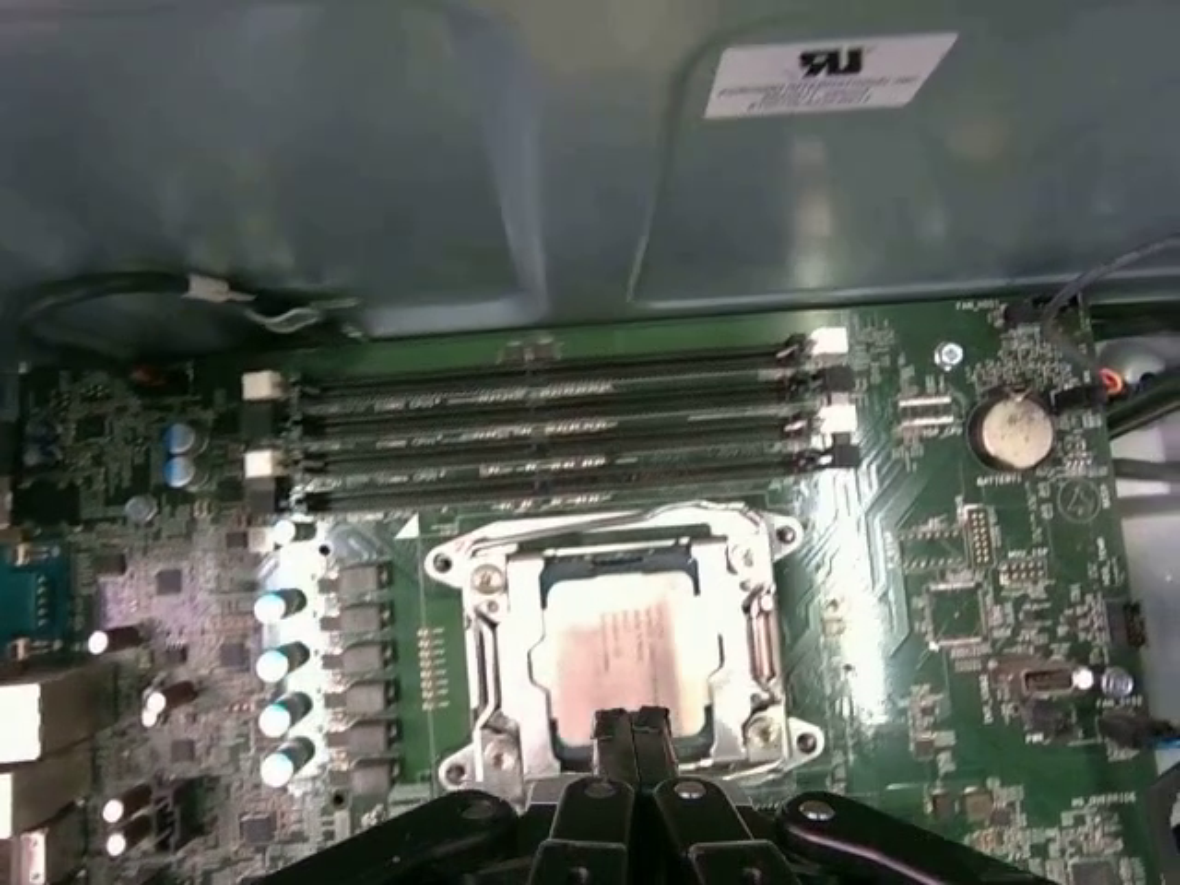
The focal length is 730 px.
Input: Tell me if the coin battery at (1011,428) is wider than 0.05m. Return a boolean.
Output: false
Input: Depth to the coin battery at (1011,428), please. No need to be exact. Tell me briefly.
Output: Approximately 0.20m.
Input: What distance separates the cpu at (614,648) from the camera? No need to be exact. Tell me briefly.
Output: The depth is 0.19m.
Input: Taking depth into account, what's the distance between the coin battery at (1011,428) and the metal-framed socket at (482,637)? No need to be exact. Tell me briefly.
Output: Roughly 0.16m in a straight line.
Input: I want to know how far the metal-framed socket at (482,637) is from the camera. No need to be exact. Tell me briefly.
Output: Depth: 0.20m.
